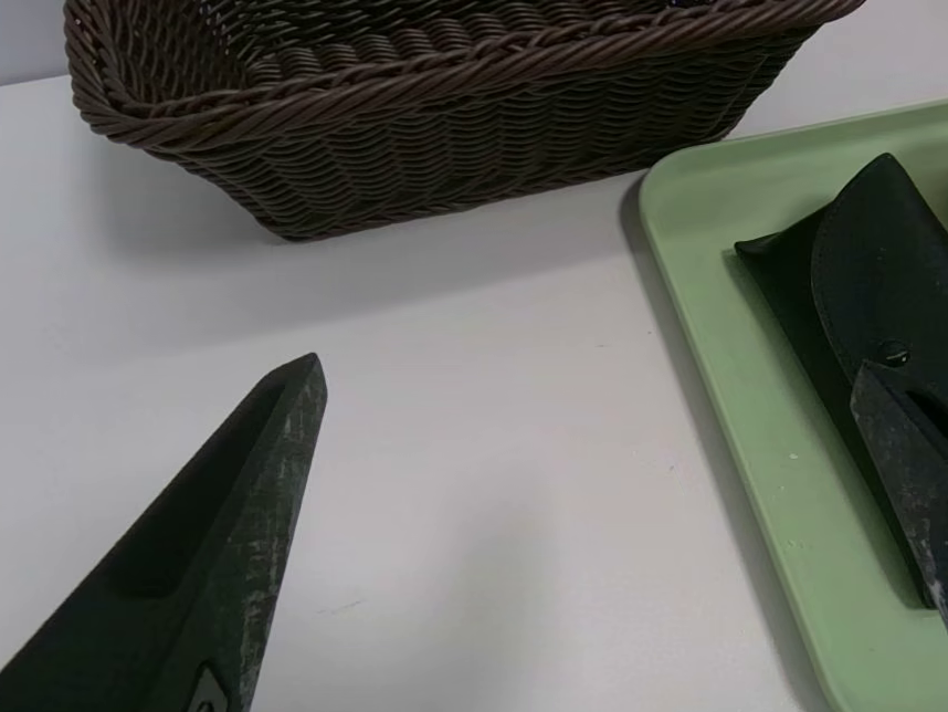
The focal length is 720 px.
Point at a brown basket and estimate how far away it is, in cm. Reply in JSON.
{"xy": [362, 112], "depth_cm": 24.1}
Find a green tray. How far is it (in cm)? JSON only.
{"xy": [726, 191], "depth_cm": 33.3}
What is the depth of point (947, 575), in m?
0.094
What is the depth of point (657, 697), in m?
0.232
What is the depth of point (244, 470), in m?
0.089
